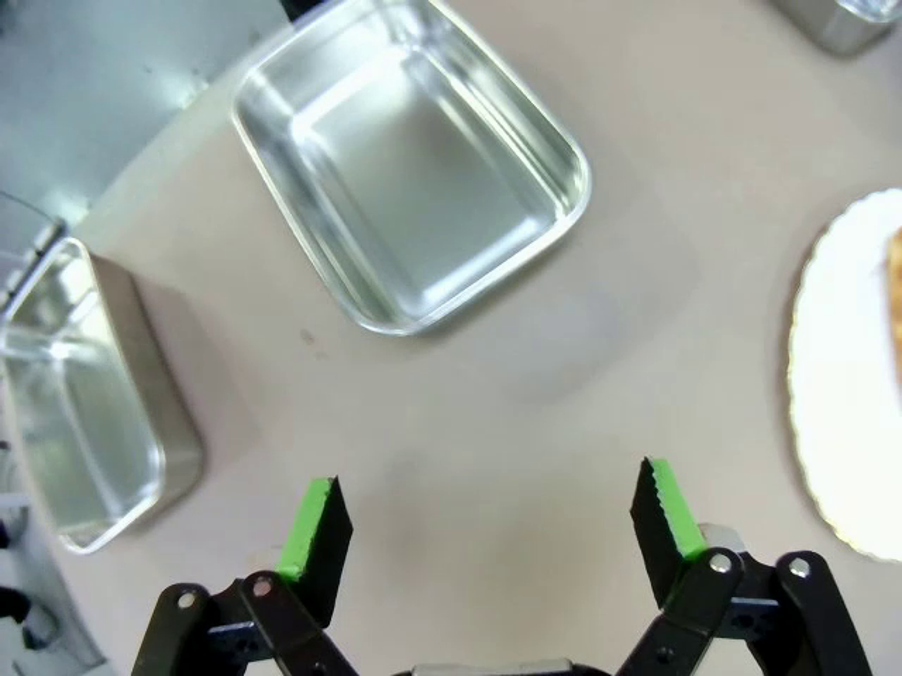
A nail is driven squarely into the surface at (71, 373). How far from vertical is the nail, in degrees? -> 3
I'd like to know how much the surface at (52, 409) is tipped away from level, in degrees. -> 78
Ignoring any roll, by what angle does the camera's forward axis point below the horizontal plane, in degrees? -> 79
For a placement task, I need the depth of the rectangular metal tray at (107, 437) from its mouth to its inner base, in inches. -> 2.0
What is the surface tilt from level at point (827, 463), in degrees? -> 5
